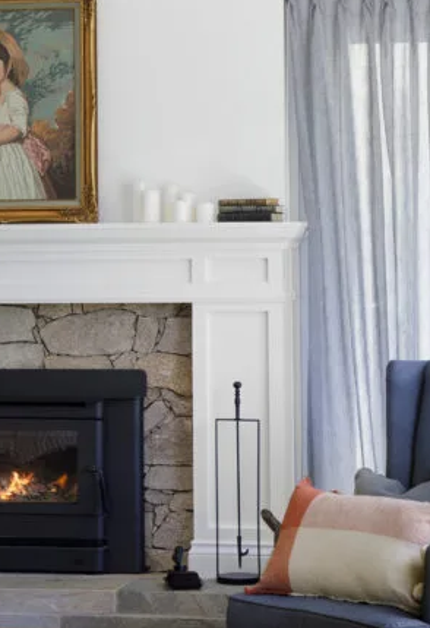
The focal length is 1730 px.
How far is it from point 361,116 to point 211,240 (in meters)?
0.79

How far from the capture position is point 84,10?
20.8 ft

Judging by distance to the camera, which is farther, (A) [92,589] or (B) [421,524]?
(A) [92,589]

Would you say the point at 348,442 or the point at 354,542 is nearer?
the point at 354,542

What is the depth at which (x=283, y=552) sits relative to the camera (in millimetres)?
4964

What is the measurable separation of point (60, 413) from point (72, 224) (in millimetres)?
702

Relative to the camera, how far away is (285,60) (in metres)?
6.54

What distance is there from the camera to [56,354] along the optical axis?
6420mm

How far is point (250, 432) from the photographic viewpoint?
629cm

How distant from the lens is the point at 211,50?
634 cm

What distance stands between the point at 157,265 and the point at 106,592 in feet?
3.83

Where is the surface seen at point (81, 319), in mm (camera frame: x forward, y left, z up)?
(6407, 496, -21)

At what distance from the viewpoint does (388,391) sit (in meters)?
5.55

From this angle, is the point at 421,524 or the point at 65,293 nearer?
the point at 421,524

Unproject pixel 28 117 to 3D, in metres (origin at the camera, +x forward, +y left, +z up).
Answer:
(6.42, 0.70, 0.73)

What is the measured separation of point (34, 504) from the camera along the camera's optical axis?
6.42 meters

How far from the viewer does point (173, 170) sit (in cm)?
637

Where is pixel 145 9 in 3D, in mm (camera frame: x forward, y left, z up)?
(6370, 258, 1132)

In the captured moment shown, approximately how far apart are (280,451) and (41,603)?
1.00 meters

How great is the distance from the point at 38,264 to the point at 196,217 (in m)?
0.60

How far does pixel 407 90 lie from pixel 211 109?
2.44 feet
